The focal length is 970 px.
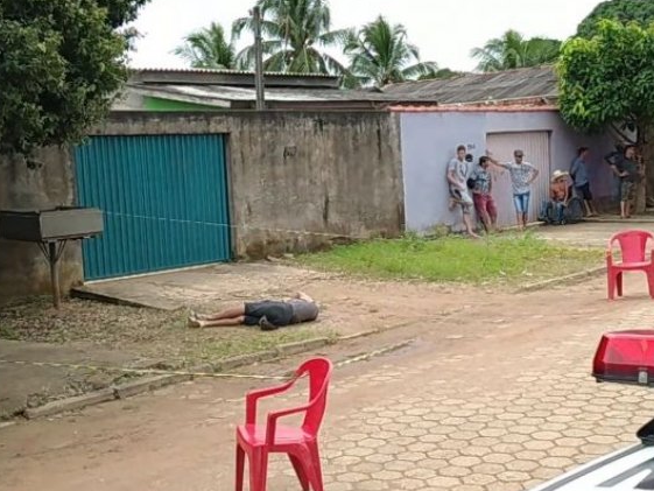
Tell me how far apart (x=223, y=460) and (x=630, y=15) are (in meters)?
29.6

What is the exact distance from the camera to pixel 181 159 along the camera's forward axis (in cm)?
1310

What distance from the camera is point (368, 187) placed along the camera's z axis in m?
16.0

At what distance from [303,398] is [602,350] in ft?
15.5

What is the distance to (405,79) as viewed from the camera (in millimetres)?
39026

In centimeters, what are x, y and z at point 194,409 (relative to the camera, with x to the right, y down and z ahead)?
(-94, 116, 680)

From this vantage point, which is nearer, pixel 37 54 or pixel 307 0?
pixel 37 54

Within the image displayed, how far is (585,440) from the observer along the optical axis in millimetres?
5487

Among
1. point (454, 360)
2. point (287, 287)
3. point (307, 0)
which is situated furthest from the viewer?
point (307, 0)

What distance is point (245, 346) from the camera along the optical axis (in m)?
8.64

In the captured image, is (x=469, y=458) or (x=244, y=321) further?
(x=244, y=321)

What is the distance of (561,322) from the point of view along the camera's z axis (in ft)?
30.9

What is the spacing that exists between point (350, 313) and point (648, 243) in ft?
22.3

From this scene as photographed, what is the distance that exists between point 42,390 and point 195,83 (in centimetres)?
1464

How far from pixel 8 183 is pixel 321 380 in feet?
24.8

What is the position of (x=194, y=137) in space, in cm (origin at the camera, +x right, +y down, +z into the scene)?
(-182, -149, 1329)

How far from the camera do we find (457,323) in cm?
975

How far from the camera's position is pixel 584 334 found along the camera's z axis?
8654 millimetres

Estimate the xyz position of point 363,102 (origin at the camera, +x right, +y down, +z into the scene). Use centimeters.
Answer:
(78, -311, 2105)

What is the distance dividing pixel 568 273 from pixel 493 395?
6427mm

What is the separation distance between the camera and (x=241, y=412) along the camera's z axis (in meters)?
6.64

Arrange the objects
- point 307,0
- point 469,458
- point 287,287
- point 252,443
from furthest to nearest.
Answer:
point 307,0
point 287,287
point 469,458
point 252,443
